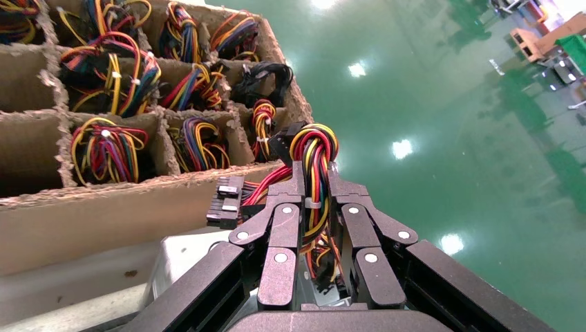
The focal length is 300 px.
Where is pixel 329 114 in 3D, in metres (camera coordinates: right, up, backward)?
(0.224, 0.358, -1.969)

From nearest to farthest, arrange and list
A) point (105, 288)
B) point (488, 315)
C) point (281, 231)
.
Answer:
point (488, 315) < point (281, 231) < point (105, 288)

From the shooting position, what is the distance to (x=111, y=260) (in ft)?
1.535

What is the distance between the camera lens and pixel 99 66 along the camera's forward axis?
0.336m

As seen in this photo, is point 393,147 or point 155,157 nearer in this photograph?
point 155,157

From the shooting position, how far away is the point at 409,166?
208.4 cm

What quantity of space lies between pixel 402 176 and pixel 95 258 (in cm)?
186.8

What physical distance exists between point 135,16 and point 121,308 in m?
0.350

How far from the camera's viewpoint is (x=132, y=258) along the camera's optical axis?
0.483m

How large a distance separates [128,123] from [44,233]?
0.136 meters

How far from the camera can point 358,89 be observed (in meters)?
2.200

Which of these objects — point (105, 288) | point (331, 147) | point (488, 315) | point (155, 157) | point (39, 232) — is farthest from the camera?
point (105, 288)

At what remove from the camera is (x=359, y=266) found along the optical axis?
8.5cm

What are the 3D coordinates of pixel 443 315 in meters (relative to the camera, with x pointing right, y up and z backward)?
(0.042, -0.041, -0.085)

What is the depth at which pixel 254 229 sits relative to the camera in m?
0.102

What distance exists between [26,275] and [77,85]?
26.9 cm

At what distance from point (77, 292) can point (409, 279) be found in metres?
0.504

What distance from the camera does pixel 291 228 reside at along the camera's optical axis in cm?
10.0

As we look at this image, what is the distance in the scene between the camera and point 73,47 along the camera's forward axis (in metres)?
0.340

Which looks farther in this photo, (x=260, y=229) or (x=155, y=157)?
(x=155, y=157)

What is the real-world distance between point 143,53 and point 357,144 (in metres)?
1.732

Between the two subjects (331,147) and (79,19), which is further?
(79,19)

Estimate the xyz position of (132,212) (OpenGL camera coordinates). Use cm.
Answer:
(-17.1, -4.6, -31.5)
